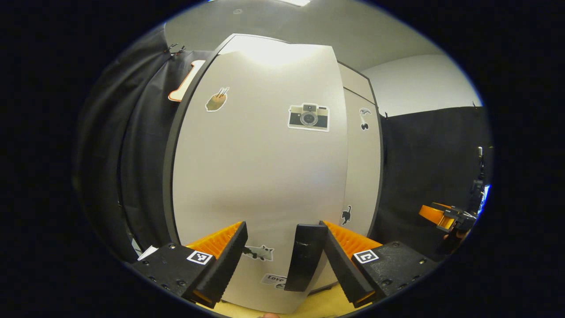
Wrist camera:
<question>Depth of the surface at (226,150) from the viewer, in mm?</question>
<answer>164 millimeters</answer>
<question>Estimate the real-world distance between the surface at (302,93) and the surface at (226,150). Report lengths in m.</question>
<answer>0.135 meters</answer>
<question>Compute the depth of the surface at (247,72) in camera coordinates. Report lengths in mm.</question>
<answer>183 millimeters</answer>
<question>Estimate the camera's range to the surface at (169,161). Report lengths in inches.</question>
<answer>6.3 inches</answer>
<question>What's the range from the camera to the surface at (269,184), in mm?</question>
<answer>157 millimeters</answer>
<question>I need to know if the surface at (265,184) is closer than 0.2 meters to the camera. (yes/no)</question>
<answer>yes</answer>
